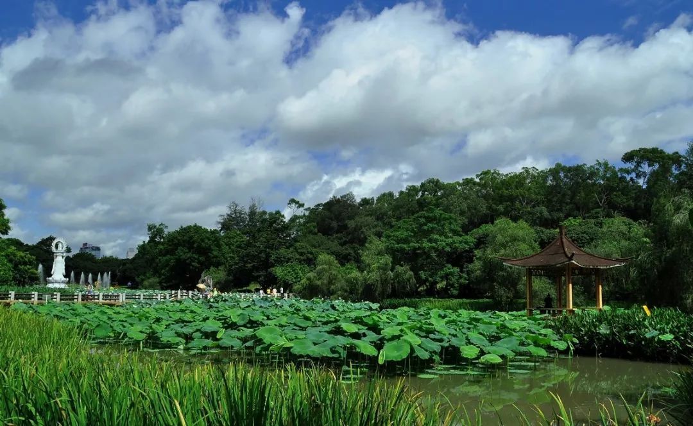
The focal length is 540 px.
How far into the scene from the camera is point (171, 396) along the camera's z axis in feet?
9.05

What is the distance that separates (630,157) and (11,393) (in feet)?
173

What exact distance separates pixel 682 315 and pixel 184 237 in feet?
180

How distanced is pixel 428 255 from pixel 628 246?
476 inches

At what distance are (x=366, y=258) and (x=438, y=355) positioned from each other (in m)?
29.0

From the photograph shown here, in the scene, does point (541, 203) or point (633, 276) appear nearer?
point (633, 276)

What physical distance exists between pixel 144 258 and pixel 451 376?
3064 inches

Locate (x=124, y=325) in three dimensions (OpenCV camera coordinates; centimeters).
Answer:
(-462, 235, 1118)

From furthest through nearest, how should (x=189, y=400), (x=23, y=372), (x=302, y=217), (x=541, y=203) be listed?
(x=302, y=217)
(x=541, y=203)
(x=23, y=372)
(x=189, y=400)

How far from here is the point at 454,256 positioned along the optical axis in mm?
34938

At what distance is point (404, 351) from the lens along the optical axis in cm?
733

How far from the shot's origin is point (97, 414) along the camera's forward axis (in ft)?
8.78

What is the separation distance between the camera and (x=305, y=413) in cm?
261

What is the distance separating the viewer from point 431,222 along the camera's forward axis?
34.5 m

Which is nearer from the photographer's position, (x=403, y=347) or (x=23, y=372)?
(x=23, y=372)

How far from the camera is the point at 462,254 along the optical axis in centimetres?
3556

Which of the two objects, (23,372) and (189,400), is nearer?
(189,400)

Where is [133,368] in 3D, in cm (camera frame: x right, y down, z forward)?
(-135, 99, 341)

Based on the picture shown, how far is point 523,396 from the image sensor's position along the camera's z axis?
6742 millimetres

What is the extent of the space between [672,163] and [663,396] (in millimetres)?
43136

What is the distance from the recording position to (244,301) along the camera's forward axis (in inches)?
838

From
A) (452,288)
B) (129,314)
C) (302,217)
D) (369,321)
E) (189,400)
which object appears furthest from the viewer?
(302,217)

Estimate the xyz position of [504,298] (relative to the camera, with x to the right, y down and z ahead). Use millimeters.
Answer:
(8128, 4420, 27672)
